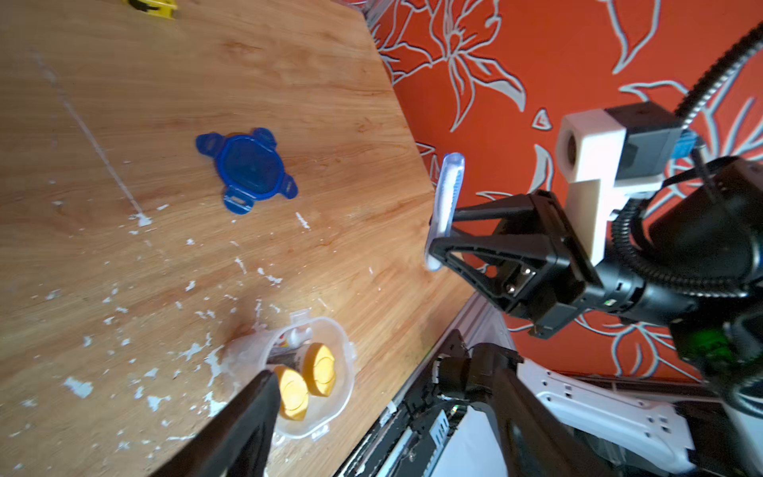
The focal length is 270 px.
The fingertips would come level with the blue lid after a forward move of twenty-nine centimetres.
The sideways correction needed to align the end effector with the blue lid is seventeen centimetres to the left.
